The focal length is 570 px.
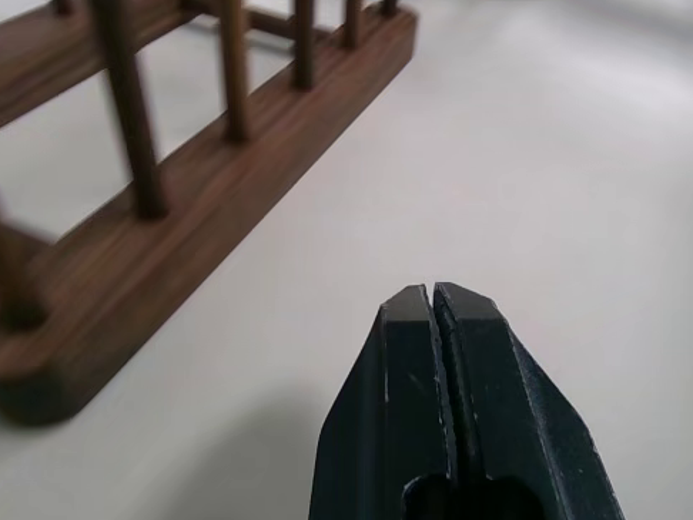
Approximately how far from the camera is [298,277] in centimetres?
15.2

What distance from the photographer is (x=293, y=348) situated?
13.5 cm

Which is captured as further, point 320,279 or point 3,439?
point 320,279

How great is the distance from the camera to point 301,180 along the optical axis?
181 millimetres

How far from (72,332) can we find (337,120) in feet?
0.374

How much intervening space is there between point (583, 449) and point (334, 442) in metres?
0.029

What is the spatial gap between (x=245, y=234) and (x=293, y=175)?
0.027 metres

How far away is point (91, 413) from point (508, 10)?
0.278 meters

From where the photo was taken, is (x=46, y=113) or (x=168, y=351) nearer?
(x=168, y=351)

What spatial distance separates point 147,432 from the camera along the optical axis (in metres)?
0.118

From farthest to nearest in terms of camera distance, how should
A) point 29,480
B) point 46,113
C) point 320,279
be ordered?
point 46,113, point 320,279, point 29,480

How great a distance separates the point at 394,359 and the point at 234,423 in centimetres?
6.1

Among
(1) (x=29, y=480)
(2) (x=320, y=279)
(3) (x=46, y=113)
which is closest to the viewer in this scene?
(1) (x=29, y=480)

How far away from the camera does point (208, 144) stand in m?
0.160

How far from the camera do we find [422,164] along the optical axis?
192 millimetres

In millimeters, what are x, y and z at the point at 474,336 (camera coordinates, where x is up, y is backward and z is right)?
(-10, -75, 17)

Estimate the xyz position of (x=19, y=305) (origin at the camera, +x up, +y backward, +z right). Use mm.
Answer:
(-9, -108, -61)

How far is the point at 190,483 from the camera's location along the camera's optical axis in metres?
0.111

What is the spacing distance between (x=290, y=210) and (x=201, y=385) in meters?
0.063

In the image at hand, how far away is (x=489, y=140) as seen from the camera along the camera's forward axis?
205 mm

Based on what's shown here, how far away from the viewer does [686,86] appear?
0.253m

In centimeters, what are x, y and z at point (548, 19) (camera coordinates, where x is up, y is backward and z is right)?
(12.8, -29.1, 10.7)

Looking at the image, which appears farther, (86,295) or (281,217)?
(281,217)
